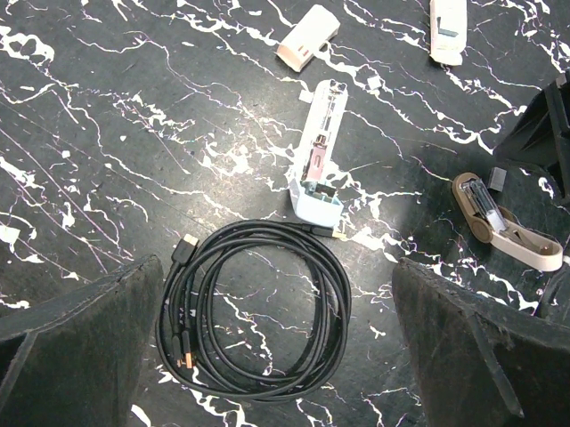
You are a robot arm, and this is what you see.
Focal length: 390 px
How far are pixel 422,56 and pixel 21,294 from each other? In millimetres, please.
Looks like 418 millimetres.
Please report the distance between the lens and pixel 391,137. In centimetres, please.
36.5 centimetres from the camera.
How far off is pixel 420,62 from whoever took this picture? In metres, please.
Maybe 0.375 metres.
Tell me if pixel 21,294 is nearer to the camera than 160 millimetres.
no
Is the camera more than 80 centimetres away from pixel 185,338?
no
